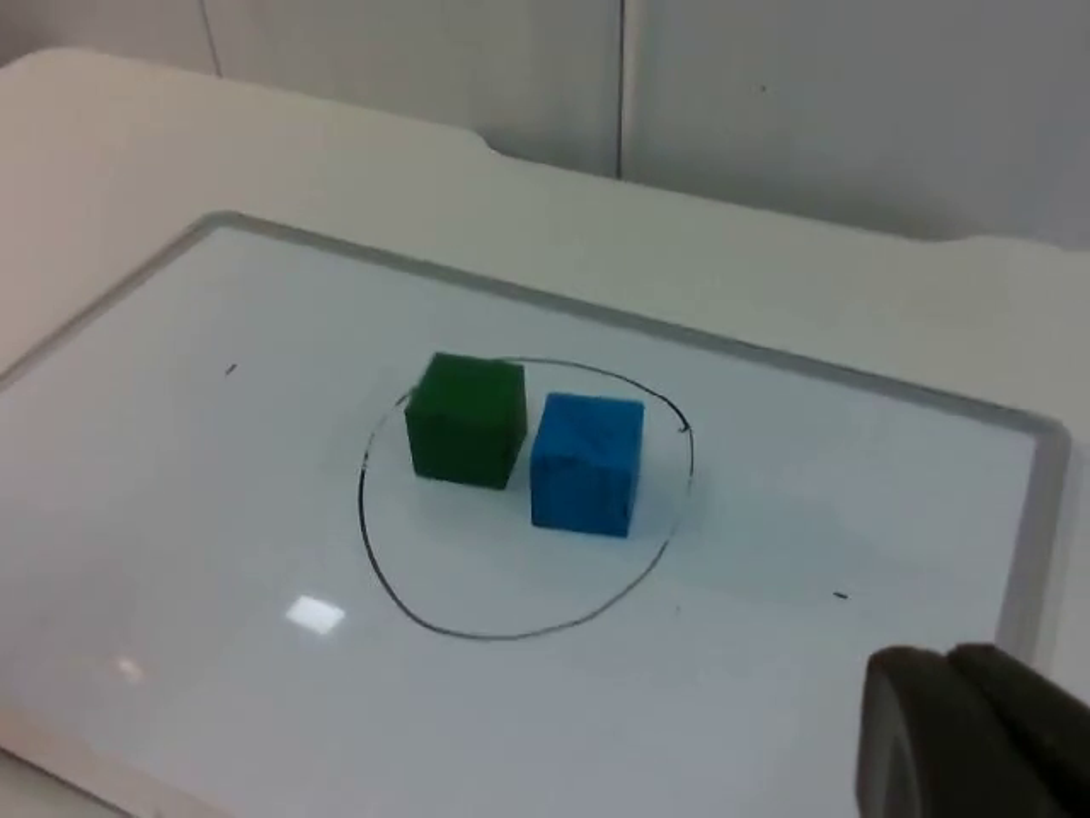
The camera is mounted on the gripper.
A grasp on the solid blue cube seen at (585, 459) requires a jaw opening of about 5cm.
Straight-line distance, the green cube seen at (467, 404) to the whiteboard seen at (201, 626): 16cm.
